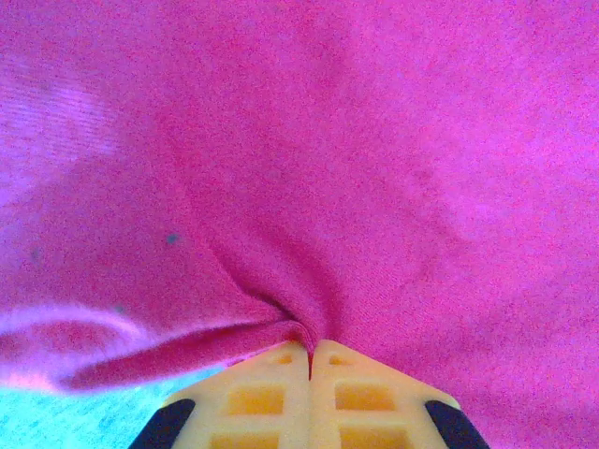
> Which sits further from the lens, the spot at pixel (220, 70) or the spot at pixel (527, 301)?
the spot at pixel (527, 301)
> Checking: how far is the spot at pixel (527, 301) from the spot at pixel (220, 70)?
10.8cm
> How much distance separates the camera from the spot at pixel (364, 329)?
10.3cm
